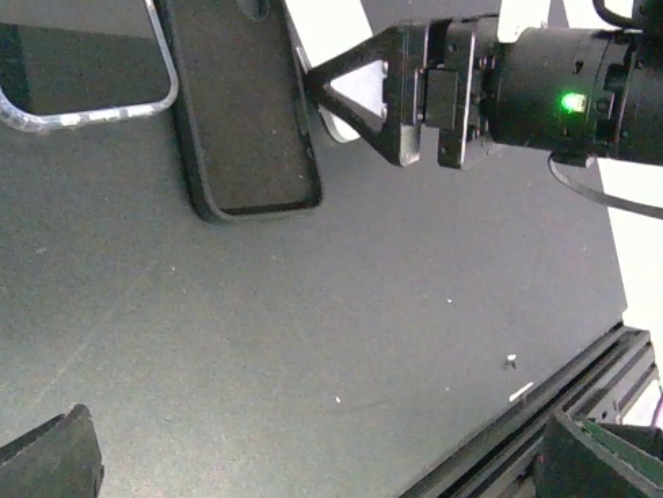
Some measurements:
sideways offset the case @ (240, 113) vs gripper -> That's 4.0cm left.
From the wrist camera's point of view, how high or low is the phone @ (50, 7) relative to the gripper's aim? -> Target offset 7.1cm up.
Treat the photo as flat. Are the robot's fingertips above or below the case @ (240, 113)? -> In the photo, the robot's fingertips are below the case @ (240, 113).
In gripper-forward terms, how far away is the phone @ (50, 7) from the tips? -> Looks like 14.3cm.
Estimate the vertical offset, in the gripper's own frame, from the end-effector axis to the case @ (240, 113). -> 2.3cm up in the tool frame.
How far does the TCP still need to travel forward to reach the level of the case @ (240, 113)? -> 19.6cm forward.
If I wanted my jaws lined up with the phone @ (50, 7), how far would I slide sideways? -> 10.1cm left, more or less.
